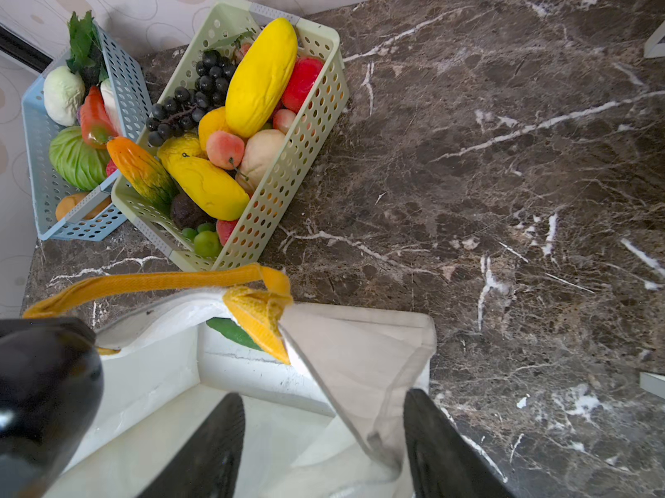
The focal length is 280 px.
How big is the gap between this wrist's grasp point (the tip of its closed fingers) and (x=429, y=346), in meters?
0.21

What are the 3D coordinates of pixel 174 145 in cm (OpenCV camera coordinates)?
(-21.5, -13.2, 37.1)

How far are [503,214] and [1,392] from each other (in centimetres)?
35.7

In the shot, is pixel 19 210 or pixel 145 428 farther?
pixel 19 210

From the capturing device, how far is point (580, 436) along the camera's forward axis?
25.0 centimetres

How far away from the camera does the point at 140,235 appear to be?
461mm

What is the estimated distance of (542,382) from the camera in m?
0.26

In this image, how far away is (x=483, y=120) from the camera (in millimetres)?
313

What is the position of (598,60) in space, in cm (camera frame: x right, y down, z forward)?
(26.7, -17.8, 28.6)

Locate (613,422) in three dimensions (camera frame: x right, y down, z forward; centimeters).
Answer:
(23.9, 13.8, 24.5)

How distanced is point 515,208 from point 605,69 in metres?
0.15

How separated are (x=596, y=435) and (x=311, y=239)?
12.63 inches

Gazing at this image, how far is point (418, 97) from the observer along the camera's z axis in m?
0.34

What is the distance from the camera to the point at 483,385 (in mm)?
278

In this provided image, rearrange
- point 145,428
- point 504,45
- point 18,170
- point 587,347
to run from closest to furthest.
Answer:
point 587,347
point 145,428
point 504,45
point 18,170

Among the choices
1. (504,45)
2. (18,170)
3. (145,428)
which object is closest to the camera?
(145,428)

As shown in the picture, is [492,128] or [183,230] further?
[183,230]

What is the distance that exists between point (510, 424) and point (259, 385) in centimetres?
26.9

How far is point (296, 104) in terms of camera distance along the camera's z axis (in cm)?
34.6

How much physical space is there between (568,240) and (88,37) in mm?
701

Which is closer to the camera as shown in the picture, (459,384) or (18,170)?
(459,384)

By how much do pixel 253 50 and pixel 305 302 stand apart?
0.897 ft

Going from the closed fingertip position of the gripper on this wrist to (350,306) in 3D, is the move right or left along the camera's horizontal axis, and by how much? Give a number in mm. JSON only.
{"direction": "right", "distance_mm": 24}

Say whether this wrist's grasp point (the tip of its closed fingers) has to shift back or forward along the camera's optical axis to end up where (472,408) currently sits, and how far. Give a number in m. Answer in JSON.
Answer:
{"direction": "forward", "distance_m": 0.184}

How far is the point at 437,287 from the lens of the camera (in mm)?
304

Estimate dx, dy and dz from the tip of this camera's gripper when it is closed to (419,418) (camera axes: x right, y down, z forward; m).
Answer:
(0.028, -0.004, -0.014)

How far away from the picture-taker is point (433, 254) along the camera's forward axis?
1.016ft
